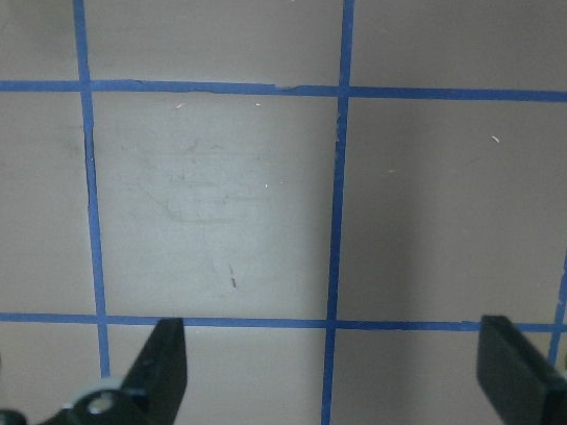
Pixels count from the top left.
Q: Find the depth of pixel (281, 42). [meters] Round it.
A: about 0.44 meters
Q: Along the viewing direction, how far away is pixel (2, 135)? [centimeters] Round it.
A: about 47 centimeters
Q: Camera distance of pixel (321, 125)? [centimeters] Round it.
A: about 46 centimeters
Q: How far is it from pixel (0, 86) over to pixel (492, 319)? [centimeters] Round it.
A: about 48 centimeters
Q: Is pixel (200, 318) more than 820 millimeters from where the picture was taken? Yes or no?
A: no
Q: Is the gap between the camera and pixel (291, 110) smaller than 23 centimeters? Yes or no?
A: no
